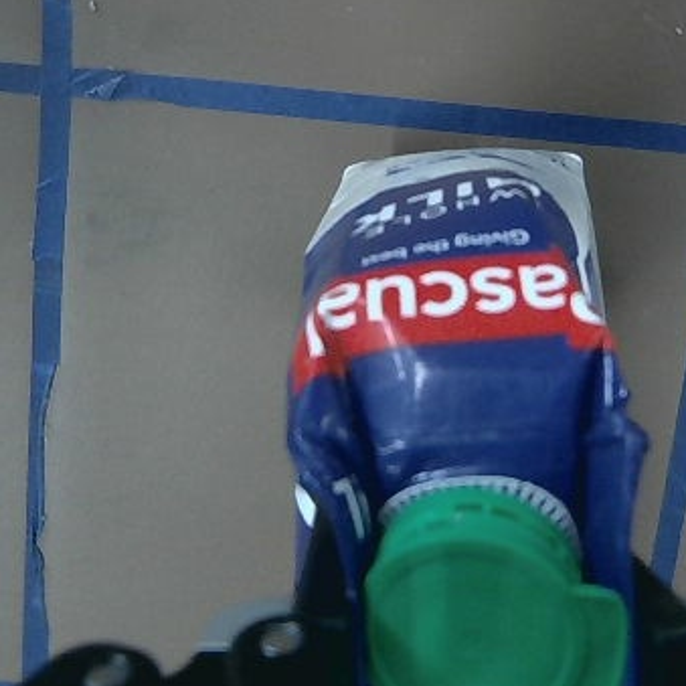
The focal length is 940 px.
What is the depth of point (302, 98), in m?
0.317
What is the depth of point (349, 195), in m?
0.214
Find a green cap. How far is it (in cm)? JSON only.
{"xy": [480, 608], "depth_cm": 12.5}
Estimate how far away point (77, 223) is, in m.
0.324
